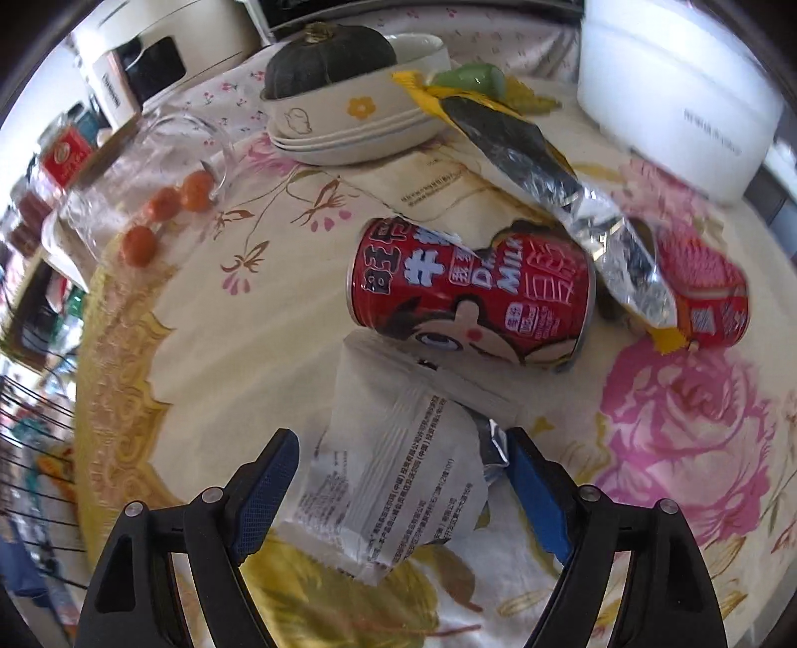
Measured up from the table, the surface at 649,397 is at 0 mm.
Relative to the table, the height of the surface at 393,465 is 20 mm.
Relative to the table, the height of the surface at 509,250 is 48 mm.
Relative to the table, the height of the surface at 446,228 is 53 mm.
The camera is 125 mm above the table.
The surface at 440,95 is 88 mm above the table.
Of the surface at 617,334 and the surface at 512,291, the surface at 617,334 is lower.
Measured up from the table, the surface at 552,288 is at 46 mm.
